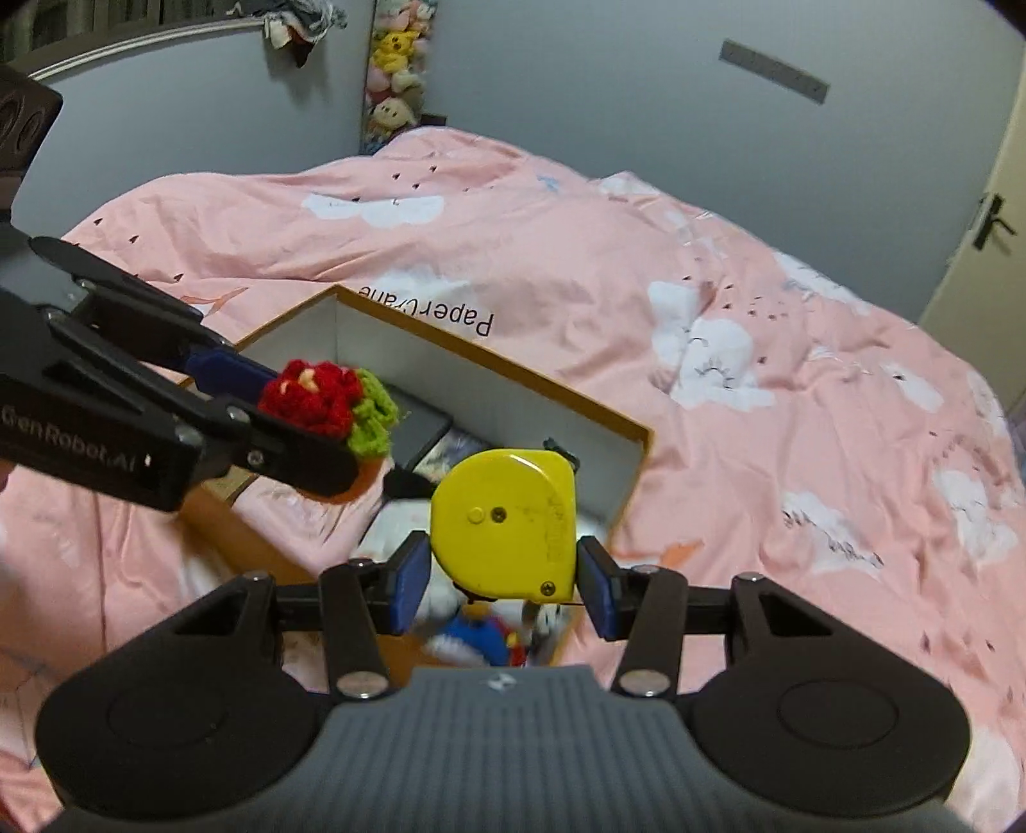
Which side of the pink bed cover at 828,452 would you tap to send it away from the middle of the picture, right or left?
Left
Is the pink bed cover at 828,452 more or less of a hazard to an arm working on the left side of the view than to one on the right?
Less
